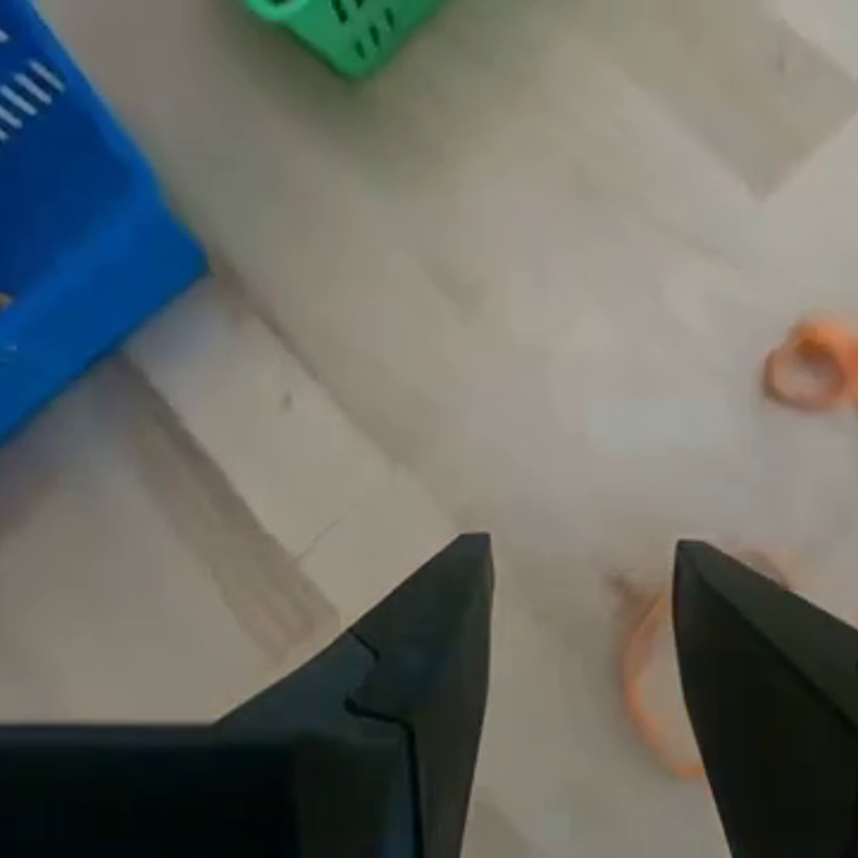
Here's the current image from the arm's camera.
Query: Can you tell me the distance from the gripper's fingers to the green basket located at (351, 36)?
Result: About 20.4 centimeters from the green basket located at (351, 36).
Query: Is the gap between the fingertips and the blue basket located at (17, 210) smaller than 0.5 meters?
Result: yep
